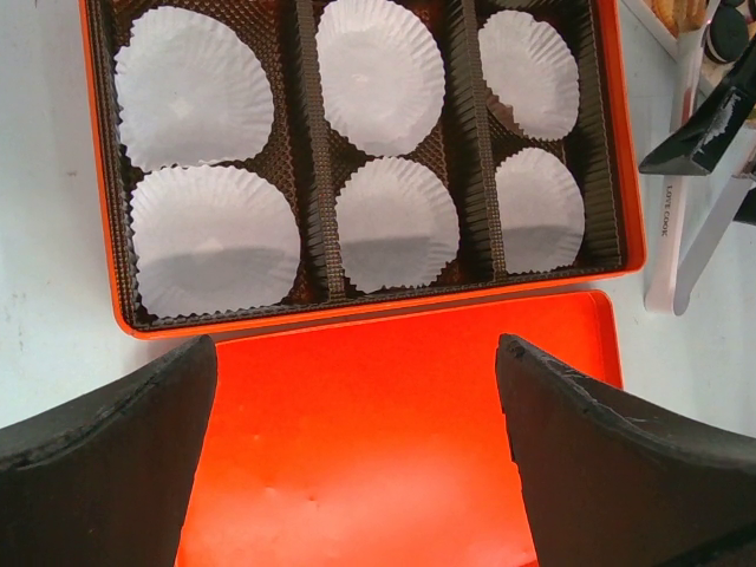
The gap from the gripper tips to the box at pixel (631,177) is around 27.3 cm.
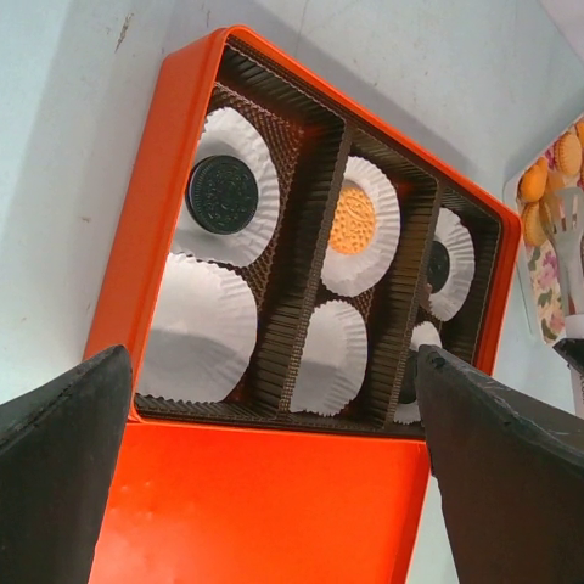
The gap from the gripper tips to the box at pixel (162,183) is around 13.7 cm.
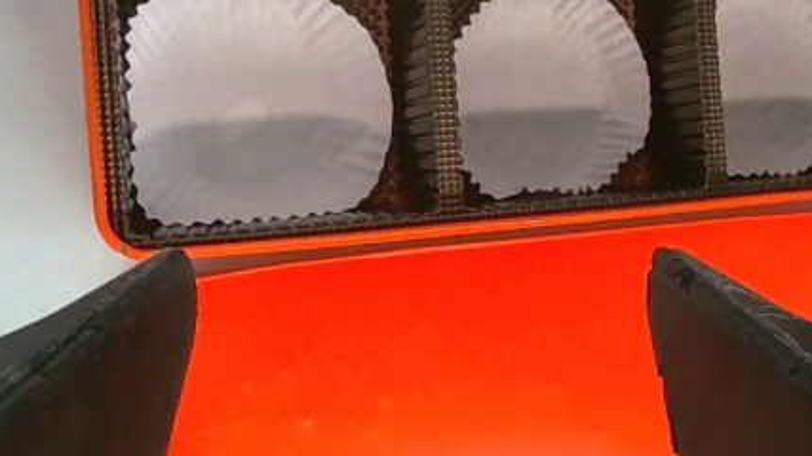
The gap from the gripper tips to the smooth orange lid at pixel (474,434) is around 18.4 cm.
